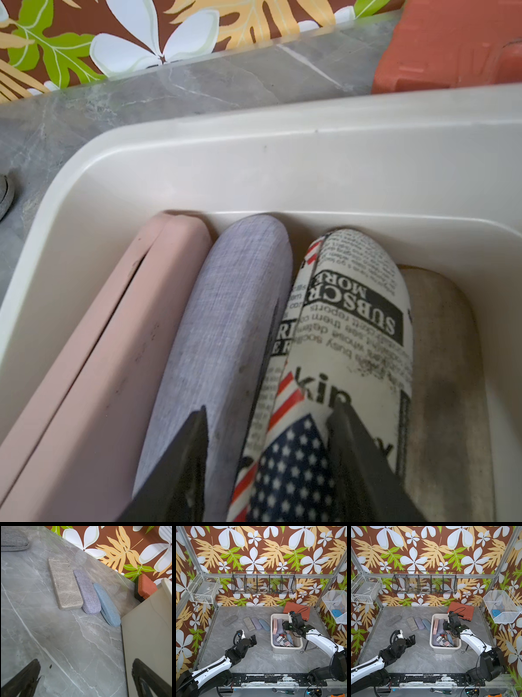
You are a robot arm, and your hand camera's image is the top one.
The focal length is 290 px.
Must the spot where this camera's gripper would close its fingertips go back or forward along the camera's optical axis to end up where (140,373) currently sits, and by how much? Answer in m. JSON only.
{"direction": "forward", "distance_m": 0.030}

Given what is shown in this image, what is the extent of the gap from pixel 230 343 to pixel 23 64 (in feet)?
2.05

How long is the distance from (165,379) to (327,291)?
0.08 meters

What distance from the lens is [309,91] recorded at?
12.82 inches

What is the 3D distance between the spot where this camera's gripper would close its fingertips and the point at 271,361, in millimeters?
20

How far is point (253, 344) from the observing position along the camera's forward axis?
12.0cm

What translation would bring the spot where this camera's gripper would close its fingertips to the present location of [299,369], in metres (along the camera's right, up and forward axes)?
(0.012, 0.018, -0.001)

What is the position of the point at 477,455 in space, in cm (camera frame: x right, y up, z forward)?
(10.5, -8.8, 14.2)

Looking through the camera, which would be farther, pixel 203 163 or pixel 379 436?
pixel 203 163

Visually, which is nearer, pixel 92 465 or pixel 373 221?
pixel 92 465

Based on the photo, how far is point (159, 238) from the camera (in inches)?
6.03

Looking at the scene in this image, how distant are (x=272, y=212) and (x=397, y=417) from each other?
97mm

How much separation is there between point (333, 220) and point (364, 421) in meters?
0.09

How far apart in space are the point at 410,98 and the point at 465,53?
0.632ft

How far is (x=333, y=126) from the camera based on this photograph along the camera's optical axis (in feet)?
0.32

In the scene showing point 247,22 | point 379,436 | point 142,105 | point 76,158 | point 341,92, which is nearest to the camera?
point 379,436

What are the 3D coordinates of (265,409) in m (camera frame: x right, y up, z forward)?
(0.001, -0.044, 0.094)

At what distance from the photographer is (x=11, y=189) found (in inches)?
16.62

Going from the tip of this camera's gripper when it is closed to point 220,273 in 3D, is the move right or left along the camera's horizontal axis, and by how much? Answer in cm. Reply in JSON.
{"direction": "left", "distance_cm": 1.9}

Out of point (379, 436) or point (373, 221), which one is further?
point (373, 221)

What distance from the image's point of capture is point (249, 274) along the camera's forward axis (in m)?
0.13

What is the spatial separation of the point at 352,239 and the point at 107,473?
0.14 m

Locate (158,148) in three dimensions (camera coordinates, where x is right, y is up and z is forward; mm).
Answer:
(-44, 45, 124)

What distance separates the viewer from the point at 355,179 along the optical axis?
0.12 m

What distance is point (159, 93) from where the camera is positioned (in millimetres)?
406

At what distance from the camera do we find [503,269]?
13.3 cm

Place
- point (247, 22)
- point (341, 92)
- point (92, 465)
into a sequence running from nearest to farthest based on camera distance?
point (92, 465), point (341, 92), point (247, 22)
